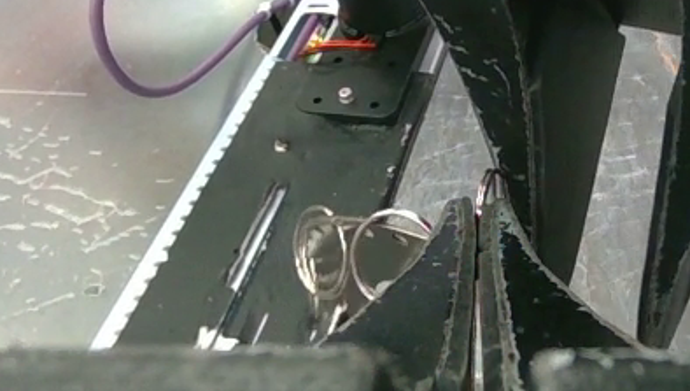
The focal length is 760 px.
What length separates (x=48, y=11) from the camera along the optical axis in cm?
66.6

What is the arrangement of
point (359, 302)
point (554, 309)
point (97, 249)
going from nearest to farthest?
point (554, 309)
point (359, 302)
point (97, 249)

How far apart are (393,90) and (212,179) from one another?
125 millimetres

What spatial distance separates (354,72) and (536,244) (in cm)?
36.4

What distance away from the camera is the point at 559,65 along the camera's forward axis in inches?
5.98

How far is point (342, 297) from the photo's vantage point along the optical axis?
410 mm

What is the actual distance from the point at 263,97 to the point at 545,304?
1.489 feet

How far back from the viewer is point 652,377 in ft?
0.105

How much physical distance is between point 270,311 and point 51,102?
266mm

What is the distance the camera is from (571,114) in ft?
0.537

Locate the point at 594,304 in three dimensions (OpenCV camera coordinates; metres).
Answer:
(0.127, 0.055, 0.374)

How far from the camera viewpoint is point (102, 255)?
0.477 metres

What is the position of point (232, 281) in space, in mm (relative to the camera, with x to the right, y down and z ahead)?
(-59, 46, 438)

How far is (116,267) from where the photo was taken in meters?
0.467

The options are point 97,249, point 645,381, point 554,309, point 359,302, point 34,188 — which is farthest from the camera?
point 34,188

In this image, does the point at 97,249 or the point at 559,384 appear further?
the point at 97,249

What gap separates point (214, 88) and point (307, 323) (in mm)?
213

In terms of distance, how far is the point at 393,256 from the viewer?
418 mm

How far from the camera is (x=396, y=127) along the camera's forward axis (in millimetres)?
482

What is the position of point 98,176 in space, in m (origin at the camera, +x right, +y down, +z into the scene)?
(-0.153, -0.014, 0.521)

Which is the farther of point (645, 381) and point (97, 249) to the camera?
point (97, 249)

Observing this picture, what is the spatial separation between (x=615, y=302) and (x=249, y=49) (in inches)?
13.01

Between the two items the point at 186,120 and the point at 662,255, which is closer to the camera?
the point at 662,255
